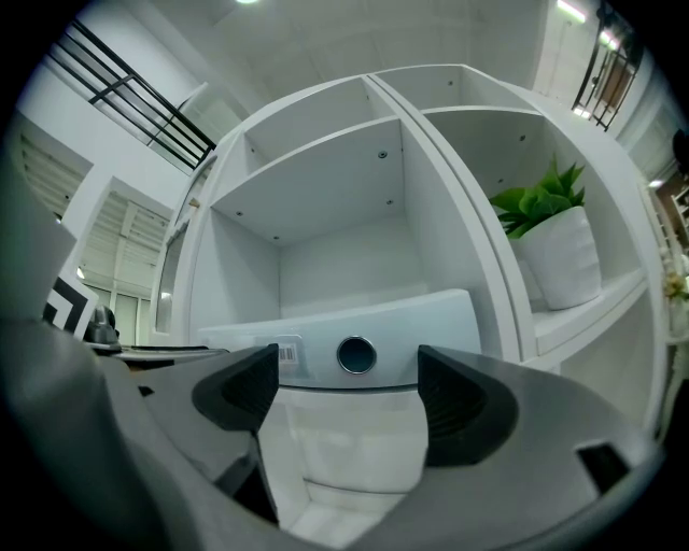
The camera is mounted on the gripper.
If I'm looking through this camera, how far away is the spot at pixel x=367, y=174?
It's 27.9 centimeters away.
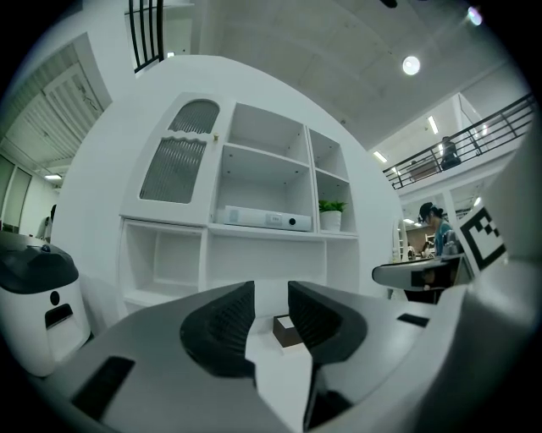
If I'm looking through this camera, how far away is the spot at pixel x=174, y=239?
It's 52.1 centimeters away.
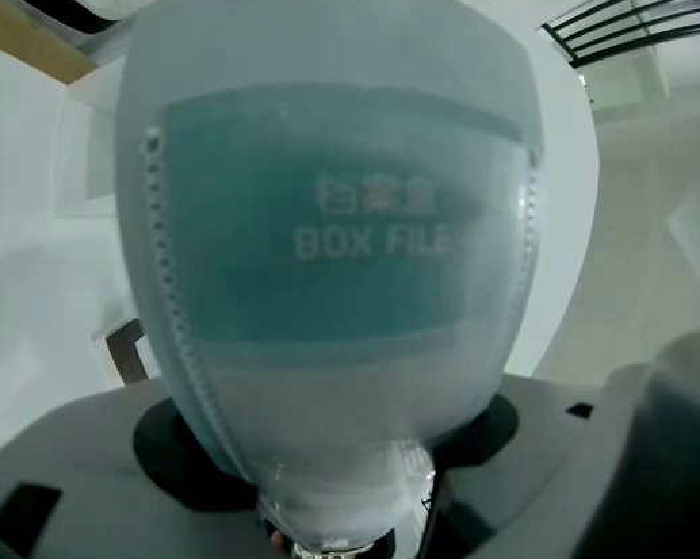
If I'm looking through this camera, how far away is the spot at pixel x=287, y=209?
It's 4.5 centimeters away.
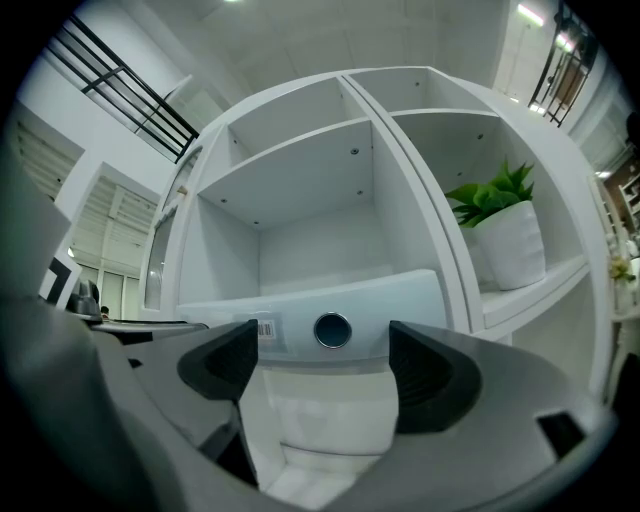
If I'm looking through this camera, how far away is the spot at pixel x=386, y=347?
It's 11.9 centimeters away.
